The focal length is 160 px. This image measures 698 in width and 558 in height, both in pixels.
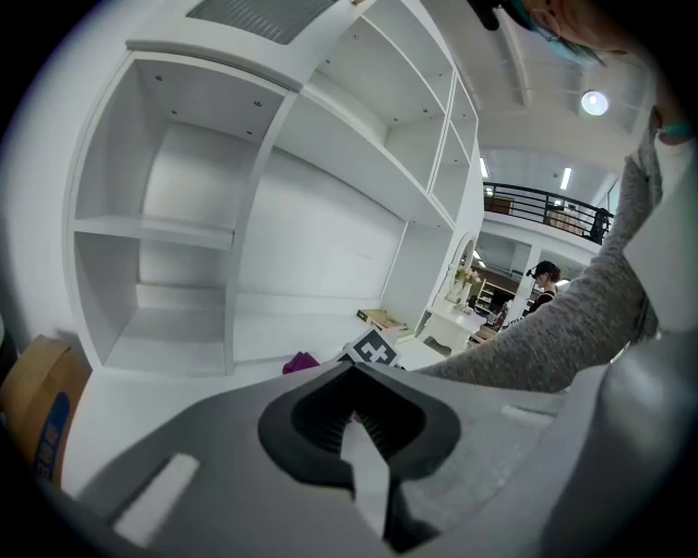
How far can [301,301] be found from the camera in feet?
1.855

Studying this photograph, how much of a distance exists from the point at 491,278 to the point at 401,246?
571.9 cm

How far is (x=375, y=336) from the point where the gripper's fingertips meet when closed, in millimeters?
126

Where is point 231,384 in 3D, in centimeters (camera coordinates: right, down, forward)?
(-22.7, 19.5, 23.9)

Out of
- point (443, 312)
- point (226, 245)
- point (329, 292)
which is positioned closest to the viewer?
point (226, 245)

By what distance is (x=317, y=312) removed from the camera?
2.046 ft

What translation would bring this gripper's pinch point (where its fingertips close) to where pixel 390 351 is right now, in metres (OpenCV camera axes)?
(0.048, 0.048, 0.113)

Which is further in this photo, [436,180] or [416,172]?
[436,180]

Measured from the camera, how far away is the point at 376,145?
0.883ft

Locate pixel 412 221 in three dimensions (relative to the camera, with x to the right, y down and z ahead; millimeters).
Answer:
(290, -285, 737)

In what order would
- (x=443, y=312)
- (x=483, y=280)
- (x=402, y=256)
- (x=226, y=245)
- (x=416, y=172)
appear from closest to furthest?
(x=226, y=245) → (x=416, y=172) → (x=402, y=256) → (x=443, y=312) → (x=483, y=280)

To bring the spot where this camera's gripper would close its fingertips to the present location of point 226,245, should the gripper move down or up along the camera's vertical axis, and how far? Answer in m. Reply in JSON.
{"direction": "up", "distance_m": 0.103}

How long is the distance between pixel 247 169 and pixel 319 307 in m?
0.507

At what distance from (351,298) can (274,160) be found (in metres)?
0.594

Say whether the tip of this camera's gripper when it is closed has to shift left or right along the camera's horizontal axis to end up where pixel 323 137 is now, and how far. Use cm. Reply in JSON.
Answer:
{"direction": "left", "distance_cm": 6.8}

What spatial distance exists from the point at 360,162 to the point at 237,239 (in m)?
0.332

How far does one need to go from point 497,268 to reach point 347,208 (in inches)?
234.08

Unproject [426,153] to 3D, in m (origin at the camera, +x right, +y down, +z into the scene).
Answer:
(0.231, -0.397, 0.408)

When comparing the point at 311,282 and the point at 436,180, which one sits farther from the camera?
the point at 436,180

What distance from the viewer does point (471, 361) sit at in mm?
162

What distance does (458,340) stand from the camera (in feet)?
3.774

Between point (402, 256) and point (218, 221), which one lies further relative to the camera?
point (402, 256)

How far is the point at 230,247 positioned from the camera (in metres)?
0.198

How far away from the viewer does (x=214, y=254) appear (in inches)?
14.05

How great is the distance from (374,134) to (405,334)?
80.0 cm

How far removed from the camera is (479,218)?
1662mm

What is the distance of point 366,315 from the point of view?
0.726 meters
